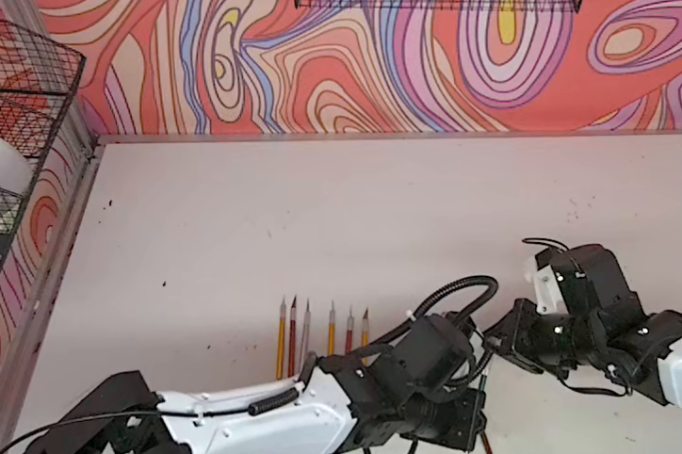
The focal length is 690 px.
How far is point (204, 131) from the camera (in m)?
1.257
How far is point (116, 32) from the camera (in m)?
1.100
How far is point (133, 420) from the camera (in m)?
0.496
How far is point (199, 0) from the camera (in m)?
1.063
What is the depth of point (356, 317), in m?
0.994
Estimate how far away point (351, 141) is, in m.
1.255
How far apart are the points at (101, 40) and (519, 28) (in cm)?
67.4
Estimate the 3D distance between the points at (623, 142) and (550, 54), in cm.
22.6
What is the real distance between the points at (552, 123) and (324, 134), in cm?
41.7
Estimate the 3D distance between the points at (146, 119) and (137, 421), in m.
0.842
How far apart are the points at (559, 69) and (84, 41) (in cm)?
78.1
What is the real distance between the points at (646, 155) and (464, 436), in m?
0.692
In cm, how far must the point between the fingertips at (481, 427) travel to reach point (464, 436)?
10.7
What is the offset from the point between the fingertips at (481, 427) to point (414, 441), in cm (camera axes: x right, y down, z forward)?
-8.6, -1.6, -9.5
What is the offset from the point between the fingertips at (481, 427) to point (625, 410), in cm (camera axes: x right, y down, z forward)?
20.2, 0.4, 8.3
